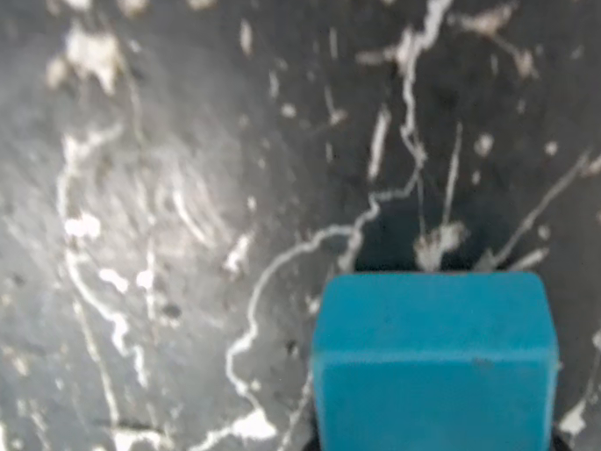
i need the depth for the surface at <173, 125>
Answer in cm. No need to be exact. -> ~8 cm
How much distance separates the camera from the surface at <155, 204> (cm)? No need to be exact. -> ~8 cm
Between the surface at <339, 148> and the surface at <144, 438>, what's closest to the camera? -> the surface at <339, 148>
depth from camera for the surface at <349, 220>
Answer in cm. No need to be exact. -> ~8 cm
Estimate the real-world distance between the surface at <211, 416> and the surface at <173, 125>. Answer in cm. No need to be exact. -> ~5 cm
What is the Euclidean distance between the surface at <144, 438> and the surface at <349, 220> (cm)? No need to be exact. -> ~5 cm
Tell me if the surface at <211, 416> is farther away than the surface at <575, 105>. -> yes
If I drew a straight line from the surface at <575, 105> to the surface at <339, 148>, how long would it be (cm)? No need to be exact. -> ~3 cm
